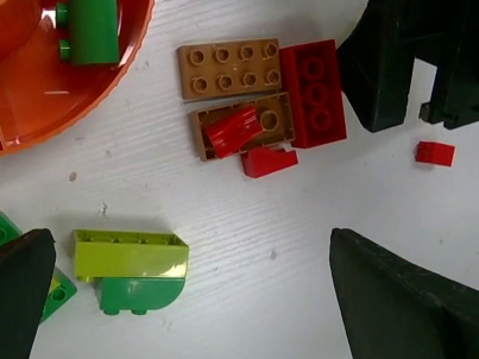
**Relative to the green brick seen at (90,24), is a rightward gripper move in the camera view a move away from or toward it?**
Away from

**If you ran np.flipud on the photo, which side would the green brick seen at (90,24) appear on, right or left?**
Left

